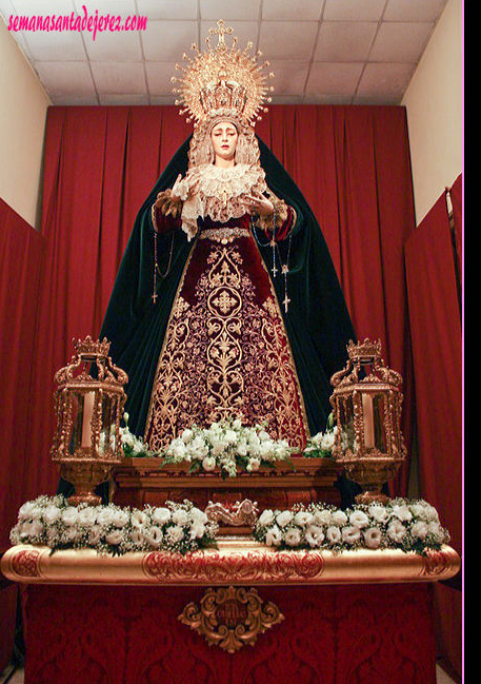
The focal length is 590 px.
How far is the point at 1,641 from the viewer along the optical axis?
3406mm

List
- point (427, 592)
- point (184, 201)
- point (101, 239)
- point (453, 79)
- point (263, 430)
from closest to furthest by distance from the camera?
point (427, 592), point (263, 430), point (184, 201), point (453, 79), point (101, 239)

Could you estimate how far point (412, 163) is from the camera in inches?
182

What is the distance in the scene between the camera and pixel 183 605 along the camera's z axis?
2.12m

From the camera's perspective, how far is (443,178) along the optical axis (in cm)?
389

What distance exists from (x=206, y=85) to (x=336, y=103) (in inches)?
72.0

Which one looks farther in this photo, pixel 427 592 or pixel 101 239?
pixel 101 239

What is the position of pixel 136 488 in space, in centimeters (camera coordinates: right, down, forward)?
(-45, 63, 251)

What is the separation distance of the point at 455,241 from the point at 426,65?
5.15ft

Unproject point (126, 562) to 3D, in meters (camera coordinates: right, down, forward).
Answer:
(-0.40, 0.77, 2.04)

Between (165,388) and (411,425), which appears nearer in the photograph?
(165,388)

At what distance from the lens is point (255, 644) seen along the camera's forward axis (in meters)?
2.09

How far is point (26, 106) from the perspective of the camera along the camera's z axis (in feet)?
14.2

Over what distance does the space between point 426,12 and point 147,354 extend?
2.99 meters

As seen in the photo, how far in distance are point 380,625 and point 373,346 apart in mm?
1125

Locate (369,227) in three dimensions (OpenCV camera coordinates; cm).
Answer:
(99, -88, 454)

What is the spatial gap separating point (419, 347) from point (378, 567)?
7.21 feet

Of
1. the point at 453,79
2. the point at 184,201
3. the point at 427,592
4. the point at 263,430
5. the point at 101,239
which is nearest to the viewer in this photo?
the point at 427,592

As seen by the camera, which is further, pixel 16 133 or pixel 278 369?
pixel 16 133

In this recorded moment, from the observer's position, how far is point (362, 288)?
14.4ft

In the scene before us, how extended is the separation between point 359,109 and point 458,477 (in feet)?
9.94

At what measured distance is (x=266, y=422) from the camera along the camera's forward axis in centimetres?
271

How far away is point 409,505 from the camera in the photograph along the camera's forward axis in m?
2.33
